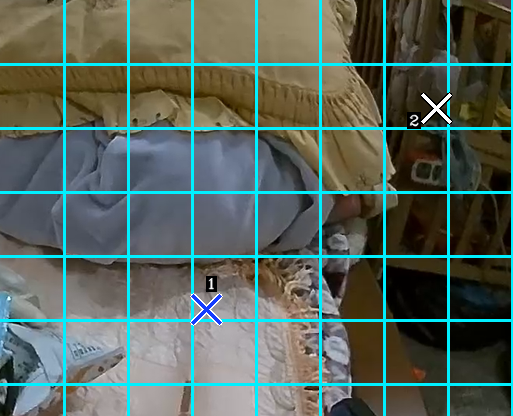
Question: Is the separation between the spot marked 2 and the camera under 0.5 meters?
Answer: No

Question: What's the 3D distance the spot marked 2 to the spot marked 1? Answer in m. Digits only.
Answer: 0.742

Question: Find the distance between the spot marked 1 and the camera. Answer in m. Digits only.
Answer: 0.418

